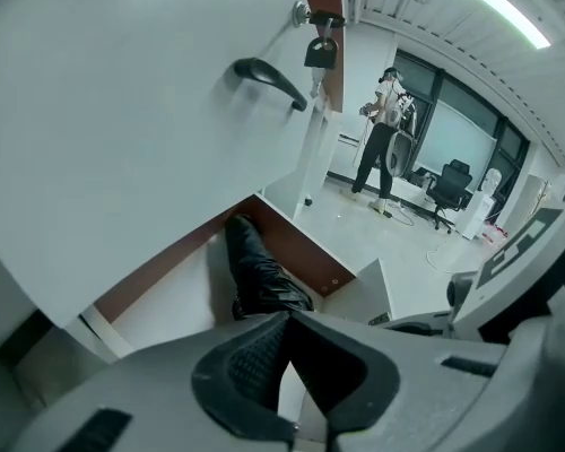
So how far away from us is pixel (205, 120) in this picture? 6.4 centimetres
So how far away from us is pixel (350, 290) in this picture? 30.3 centimetres
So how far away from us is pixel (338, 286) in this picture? 34.0 centimetres
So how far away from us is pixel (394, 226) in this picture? 156.5 centimetres
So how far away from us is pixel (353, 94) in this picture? 204.2 centimetres
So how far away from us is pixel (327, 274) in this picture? 33.4 centimetres
